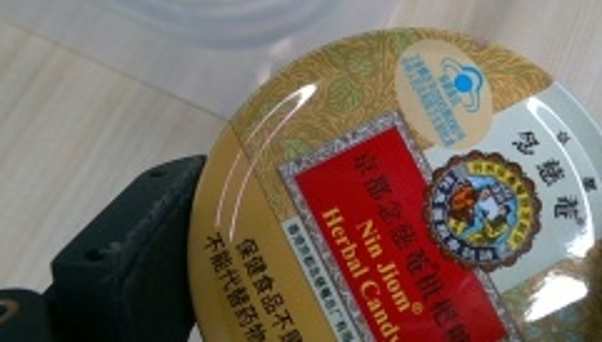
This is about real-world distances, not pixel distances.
range point column 475, row 258 to point column 273, row 315: 2.9 cm
shallower of point column 8, row 58 and point column 261, row 148: point column 261, row 148
estimated 3D distance, point column 525, row 328 to point column 261, row 148: 4.5 cm
point column 273, row 315 observed depth: 7.7 cm
estimated depth of point column 418, row 56: 7.9 cm
measured depth of point column 365, row 195: 7.7 cm
point column 525, row 328 distance from viewpoint: 7.2 cm
